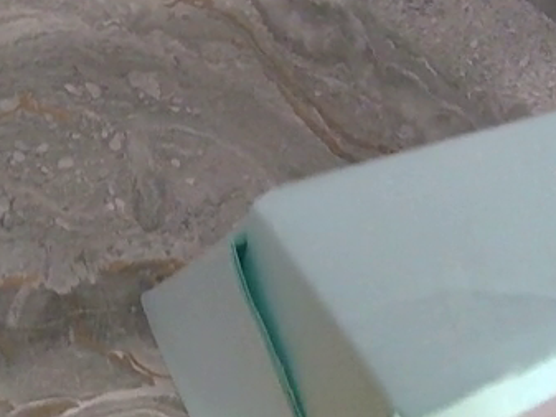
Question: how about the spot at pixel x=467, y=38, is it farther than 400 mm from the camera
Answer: nope

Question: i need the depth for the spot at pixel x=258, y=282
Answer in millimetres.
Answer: 96 mm

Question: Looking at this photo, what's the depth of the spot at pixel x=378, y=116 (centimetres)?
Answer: 22.4 cm

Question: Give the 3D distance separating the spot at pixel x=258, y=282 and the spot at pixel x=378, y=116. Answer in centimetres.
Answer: 14.0 cm

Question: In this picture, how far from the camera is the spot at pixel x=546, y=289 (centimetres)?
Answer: 8.6 cm

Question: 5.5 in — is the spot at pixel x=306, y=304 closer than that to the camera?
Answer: yep

